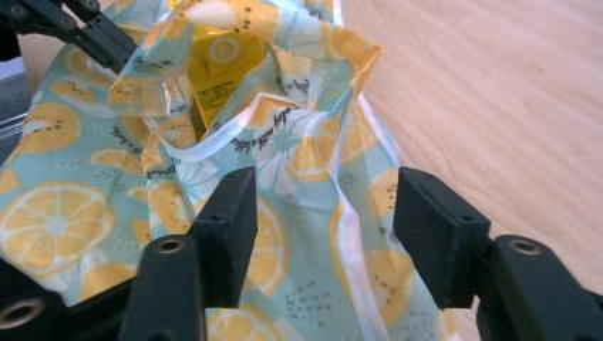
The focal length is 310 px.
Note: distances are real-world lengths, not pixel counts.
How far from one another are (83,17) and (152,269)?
0.722ft

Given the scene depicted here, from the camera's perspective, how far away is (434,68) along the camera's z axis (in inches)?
11.44

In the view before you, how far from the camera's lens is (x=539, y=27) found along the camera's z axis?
325 mm

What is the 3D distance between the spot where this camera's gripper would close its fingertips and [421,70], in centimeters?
22.9

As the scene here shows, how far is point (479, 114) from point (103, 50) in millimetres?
285

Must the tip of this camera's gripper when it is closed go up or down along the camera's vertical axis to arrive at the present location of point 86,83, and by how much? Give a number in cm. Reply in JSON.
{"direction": "up", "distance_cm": 7.4}

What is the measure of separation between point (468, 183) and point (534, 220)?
45 mm

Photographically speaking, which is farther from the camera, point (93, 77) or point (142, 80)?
point (93, 77)

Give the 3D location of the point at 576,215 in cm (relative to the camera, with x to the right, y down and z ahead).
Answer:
(18.3, 3.0, 20.4)

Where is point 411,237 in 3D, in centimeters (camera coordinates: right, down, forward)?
(3.3, 2.0, 9.1)

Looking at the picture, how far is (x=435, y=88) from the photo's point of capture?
0.901ft

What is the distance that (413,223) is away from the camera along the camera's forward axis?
9.0 cm

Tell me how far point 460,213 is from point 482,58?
0.949 feet

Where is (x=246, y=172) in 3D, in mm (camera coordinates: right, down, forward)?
(-17, 1, 97)

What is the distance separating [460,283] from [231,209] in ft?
0.189

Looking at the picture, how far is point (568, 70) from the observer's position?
0.286 m

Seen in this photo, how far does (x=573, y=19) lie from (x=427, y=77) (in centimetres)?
20.1

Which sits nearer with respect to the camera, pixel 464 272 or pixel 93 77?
pixel 464 272

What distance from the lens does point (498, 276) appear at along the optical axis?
0.062m

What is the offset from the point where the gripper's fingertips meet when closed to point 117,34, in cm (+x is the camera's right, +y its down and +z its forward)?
(-13.0, -9.6, 9.1)

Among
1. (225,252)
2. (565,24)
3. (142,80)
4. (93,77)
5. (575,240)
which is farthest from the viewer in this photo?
(565,24)

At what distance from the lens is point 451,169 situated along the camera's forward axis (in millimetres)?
226

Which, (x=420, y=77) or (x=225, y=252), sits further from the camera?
(x=420, y=77)

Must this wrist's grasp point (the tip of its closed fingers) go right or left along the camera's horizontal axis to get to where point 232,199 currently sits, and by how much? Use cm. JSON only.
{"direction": "left", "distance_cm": 2.7}

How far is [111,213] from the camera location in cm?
19.9

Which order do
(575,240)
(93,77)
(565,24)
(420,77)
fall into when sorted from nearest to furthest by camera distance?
1. (575,240)
2. (93,77)
3. (420,77)
4. (565,24)

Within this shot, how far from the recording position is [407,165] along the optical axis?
0.229 meters
